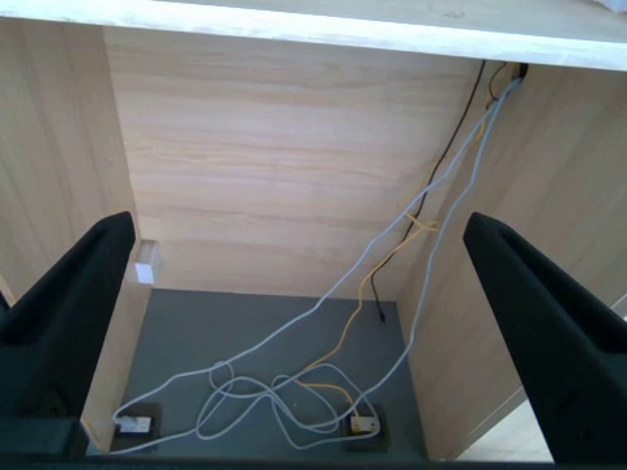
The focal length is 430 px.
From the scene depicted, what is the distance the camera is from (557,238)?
28.24 inches

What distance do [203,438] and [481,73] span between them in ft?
3.173

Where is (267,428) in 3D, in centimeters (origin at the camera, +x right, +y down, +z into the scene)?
(-11.1, 46.5, 104.6)

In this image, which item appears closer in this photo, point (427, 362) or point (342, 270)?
point (427, 362)

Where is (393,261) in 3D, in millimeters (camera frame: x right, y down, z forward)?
(211, 74, 1206)

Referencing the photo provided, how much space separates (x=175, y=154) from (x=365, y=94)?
0.412m

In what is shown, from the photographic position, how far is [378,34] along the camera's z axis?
1.005 ft

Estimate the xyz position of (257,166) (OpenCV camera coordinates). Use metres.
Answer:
(-0.123, -0.149, 0.974)

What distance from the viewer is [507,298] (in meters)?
0.111

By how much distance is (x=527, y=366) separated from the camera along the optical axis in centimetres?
10.2

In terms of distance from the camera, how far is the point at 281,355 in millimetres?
1162

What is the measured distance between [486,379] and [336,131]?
0.564m

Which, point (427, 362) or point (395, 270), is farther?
point (395, 270)

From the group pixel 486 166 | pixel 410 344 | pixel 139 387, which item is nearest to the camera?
pixel 486 166

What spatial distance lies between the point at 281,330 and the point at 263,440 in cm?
28.6

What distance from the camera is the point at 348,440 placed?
105.9 centimetres

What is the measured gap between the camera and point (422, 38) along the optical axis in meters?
0.310

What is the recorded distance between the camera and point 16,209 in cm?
52.1

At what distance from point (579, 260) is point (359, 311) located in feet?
2.255

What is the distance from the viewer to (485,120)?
2.957 ft

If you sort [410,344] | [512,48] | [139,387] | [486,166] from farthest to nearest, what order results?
[410,344], [139,387], [486,166], [512,48]

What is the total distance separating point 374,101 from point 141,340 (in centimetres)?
81.9

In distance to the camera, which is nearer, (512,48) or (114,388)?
(512,48)
